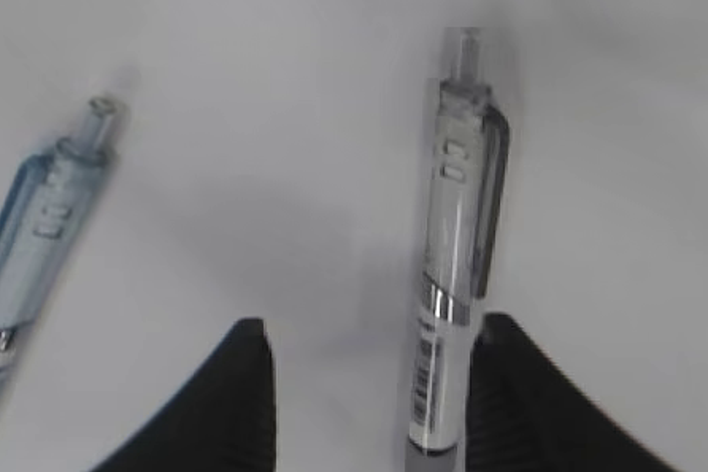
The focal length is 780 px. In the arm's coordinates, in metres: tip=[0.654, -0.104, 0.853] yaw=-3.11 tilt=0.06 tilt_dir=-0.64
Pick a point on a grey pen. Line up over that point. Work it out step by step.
Grey pen: at (472, 129)
Going straight down, the gripper lands at: (373, 194)
Error right in the image ~ 0.021 m
Error up in the image ~ 0.017 m
Image right, in the arm's axes = (cos(yaw), sin(yaw)) = (cos(-3.11), sin(-3.11)) = (-1.000, -0.032)
Image up, in the arm's axes = (-sin(yaw), cos(yaw)) = (0.032, -1.000)
Move = error right * image right + error up * image up = 0.021 * (-1.000, -0.032) + 0.017 * (0.032, -1.000) = (-0.020, -0.018) m
Goal = tip + move = (0.654, -0.104) + (-0.020, -0.018) = (0.634, -0.122) m
Distance to move = sqrt((-0.020)**2 + (-0.018)**2) = 0.027 m
Lined up to begin with (within 0.02 m)? 0.027 >= 0.02, so no
